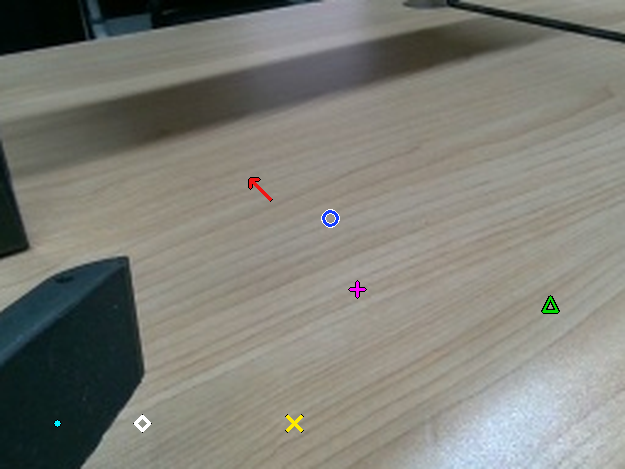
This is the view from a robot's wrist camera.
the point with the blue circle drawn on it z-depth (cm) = 28
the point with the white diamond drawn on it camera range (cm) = 19
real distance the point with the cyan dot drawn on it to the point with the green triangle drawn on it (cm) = 20
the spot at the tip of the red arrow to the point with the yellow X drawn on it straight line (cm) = 18
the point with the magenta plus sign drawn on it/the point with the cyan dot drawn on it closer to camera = point with the cyan dot drawn on it
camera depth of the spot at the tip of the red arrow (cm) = 33
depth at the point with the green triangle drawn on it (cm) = 22
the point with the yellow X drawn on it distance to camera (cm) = 18
